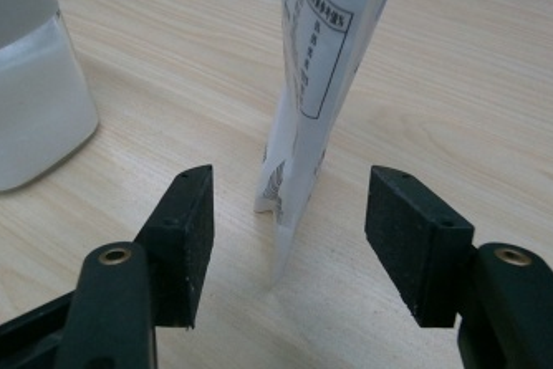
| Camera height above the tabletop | 15 centimeters |
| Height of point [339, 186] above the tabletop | 0 centimeters |
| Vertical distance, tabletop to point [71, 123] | 2 centimeters |
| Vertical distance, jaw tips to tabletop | 6 centimeters |
